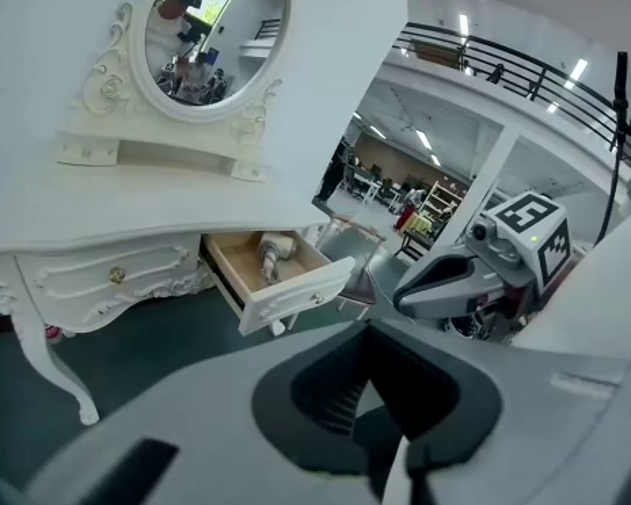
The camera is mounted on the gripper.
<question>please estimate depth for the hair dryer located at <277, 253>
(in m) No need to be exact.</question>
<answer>~0.66m</answer>
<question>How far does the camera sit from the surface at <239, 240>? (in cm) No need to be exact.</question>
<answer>~67cm</answer>
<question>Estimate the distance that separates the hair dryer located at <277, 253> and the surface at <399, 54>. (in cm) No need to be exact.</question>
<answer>~352cm</answer>
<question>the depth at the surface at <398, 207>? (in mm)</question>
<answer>~5086mm</answer>
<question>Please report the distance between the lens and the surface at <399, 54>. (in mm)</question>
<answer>~2067mm</answer>
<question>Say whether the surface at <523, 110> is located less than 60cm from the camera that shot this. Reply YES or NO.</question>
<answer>NO</answer>
